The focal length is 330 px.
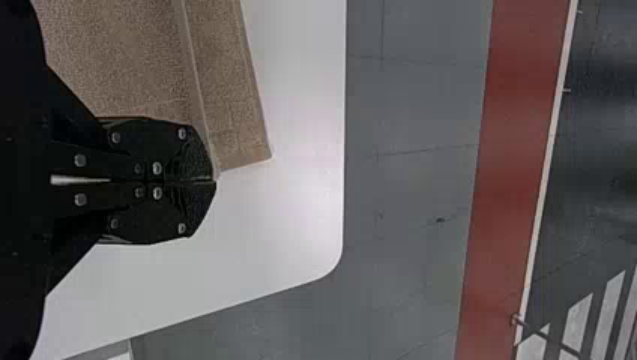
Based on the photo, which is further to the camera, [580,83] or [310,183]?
[580,83]

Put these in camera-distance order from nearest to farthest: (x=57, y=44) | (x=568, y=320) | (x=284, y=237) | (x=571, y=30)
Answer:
(x=57, y=44) → (x=284, y=237) → (x=571, y=30) → (x=568, y=320)

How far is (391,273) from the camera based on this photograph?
69.15 inches

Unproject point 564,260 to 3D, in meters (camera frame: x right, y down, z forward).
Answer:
(2.249, 0.764, 3.018)

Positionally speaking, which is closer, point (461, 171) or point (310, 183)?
point (310, 183)

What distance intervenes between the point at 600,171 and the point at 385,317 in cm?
274.7

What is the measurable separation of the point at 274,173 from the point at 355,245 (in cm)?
127.5

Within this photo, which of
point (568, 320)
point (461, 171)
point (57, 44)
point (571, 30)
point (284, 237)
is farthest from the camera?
point (568, 320)

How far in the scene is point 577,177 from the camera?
9.240 ft

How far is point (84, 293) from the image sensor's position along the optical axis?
0.963 feet

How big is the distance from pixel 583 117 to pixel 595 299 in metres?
2.426

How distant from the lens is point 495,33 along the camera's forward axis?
1814 millimetres

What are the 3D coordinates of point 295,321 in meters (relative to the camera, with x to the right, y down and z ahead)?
(-0.129, 0.658, 1.492)

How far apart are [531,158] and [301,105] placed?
245.4 centimetres

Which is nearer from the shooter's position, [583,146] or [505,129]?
[505,129]

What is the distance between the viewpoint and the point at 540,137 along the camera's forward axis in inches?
91.17

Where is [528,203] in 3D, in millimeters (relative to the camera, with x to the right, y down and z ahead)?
(1525, 184, 2412)

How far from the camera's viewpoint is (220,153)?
12.99 inches

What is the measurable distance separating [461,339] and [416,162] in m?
1.457

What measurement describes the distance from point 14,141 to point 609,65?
371.8 cm

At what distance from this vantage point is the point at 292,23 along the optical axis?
345mm

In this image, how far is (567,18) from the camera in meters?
2.202

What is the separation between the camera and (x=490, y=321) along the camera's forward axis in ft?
8.105
